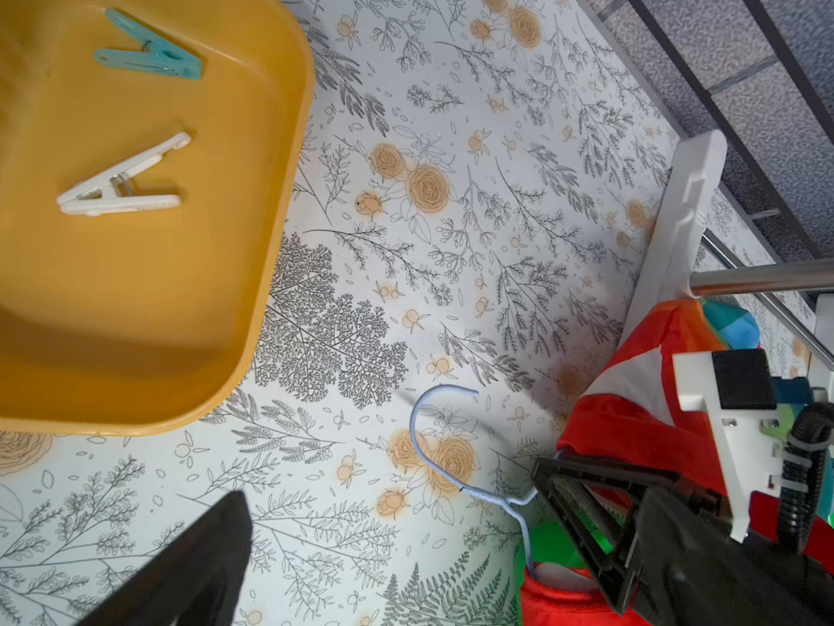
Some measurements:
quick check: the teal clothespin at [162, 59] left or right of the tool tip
Confirmed: left.

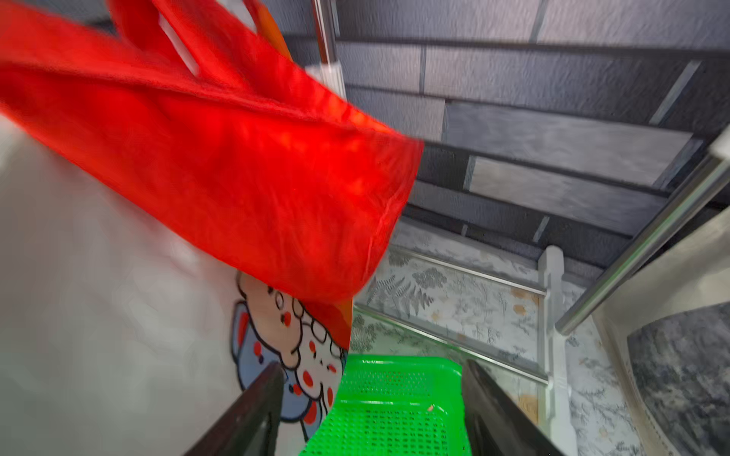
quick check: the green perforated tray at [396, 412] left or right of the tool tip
Confirmed: right.

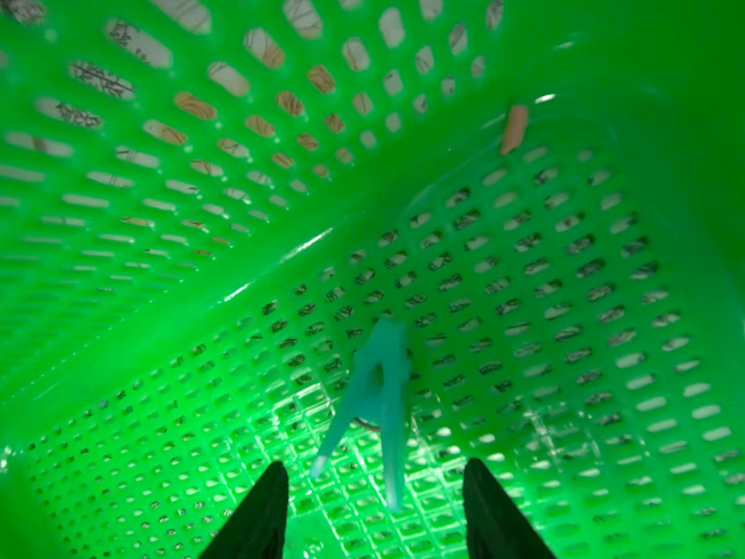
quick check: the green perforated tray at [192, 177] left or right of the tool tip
Confirmed: left.

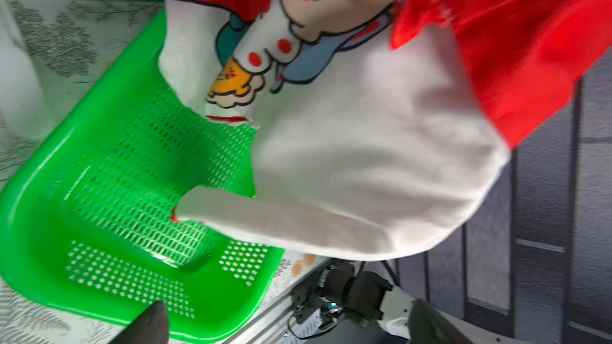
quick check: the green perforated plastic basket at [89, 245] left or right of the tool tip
Confirmed: left.

